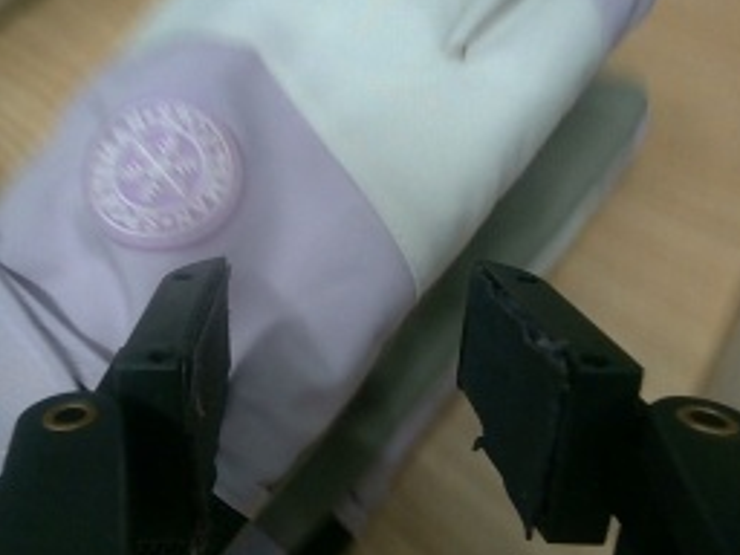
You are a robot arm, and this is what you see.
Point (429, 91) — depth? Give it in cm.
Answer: around 12.1 cm
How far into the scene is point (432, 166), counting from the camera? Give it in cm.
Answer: around 11.6 cm
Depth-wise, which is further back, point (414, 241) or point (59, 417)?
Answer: point (414, 241)
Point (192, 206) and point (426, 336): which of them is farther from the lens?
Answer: point (426, 336)
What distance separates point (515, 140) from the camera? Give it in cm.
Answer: around 12.2 cm
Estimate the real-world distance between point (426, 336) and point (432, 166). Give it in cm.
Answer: around 6.0 cm
